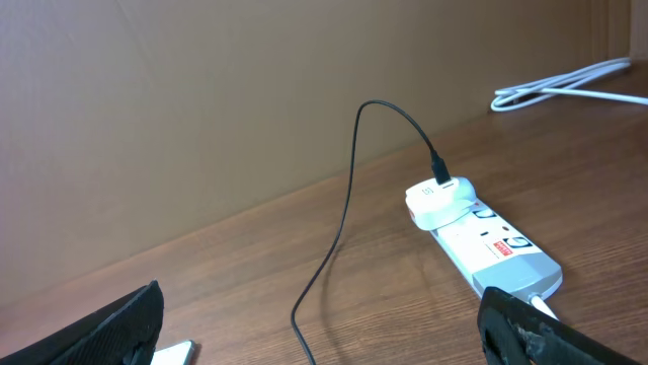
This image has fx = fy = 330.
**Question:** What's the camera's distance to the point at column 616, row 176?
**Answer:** The point at column 616, row 176 sits about 34.1 cm away.

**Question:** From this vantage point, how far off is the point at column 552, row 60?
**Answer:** Roughly 57.1 cm.

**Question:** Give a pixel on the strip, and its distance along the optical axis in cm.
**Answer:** column 494, row 243, 29.8 cm

